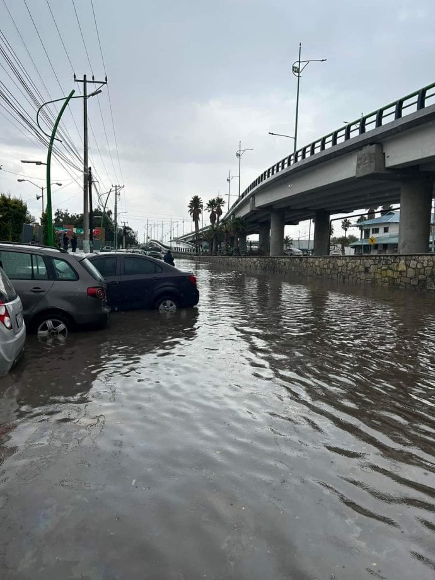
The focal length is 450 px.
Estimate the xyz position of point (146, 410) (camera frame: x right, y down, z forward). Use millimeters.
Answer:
(-709, 1208, 4520)

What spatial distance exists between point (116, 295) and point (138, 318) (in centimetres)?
73

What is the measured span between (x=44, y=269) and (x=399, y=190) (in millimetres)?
28516

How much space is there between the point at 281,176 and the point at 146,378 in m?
31.8

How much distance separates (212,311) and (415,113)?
1438cm

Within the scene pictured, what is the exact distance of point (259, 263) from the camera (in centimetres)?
4034

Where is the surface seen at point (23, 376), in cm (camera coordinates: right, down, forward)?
(-245, 109, 569)

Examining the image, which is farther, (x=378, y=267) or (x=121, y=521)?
(x=378, y=267)

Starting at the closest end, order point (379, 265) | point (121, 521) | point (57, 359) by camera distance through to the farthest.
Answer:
point (121, 521)
point (57, 359)
point (379, 265)

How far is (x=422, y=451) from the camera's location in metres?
3.77

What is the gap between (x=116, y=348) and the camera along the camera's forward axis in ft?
24.1

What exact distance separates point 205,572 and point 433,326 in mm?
8973

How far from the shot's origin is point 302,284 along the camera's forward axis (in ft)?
78.2

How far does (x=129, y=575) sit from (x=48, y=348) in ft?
17.4

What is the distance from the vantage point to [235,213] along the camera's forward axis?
223 ft

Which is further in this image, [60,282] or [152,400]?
[60,282]

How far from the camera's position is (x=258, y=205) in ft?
148

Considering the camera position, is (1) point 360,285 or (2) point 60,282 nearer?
(2) point 60,282

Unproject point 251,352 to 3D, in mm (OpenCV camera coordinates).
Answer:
(537, 998, 7188)

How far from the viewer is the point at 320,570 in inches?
91.8

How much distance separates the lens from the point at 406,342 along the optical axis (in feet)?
26.8

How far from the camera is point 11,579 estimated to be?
87.8 inches

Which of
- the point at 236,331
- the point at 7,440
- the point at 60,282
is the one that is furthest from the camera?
the point at 236,331
